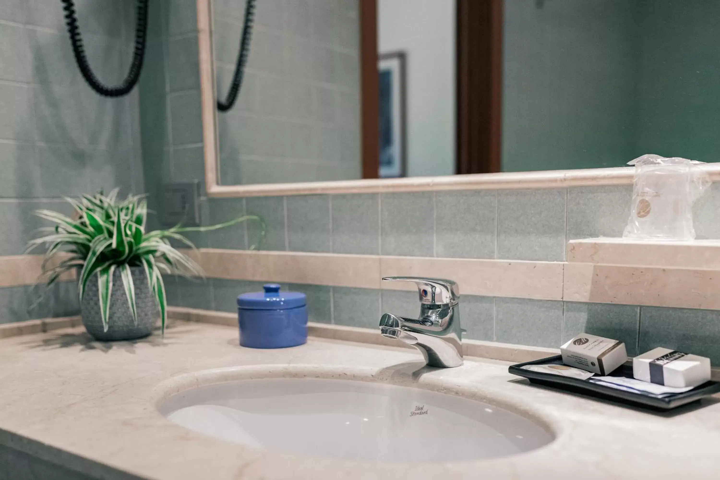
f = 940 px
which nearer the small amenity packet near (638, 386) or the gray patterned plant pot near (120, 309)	the small amenity packet
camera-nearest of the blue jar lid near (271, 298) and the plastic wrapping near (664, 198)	the plastic wrapping
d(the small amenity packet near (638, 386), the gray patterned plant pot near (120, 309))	0.7m
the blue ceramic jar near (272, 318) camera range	1.2m
